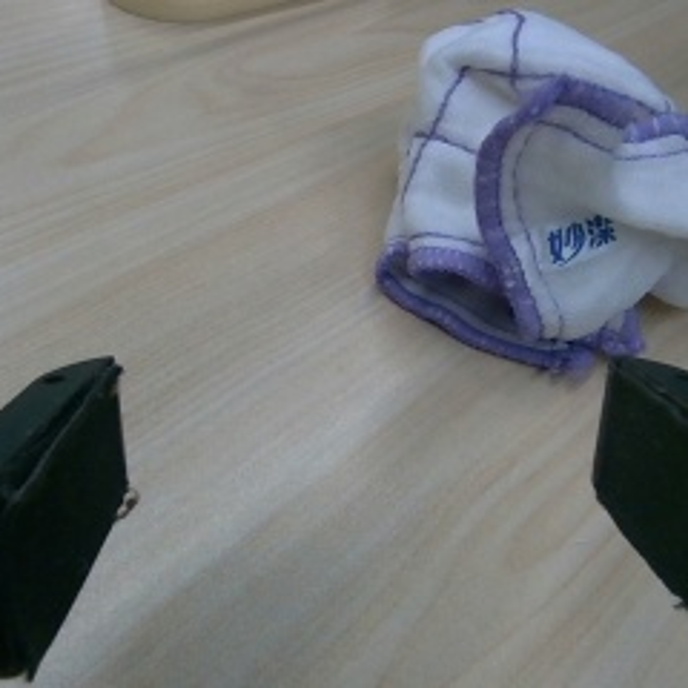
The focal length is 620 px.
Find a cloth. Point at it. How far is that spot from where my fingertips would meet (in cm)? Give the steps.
Where the fingertips would meet: pixel (365, 385), depth: about 11.4 cm
Cloth: pixel (589, 199), depth: about 15.2 cm
Forward = object depth - fingertip depth = 15.2 - 11.4 = 3.8 cm
Right of the fingertips: about 5.8 cm
Down from the fingertips: about -4.3 cm
Total distance = sqrt(forward^2 + right^2 + down^2) = sqrt(3.8^2 + 5.8^2 + (-4.3)^2) = 8.2 cm
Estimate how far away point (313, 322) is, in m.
0.177
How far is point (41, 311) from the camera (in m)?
0.165
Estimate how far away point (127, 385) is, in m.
0.156
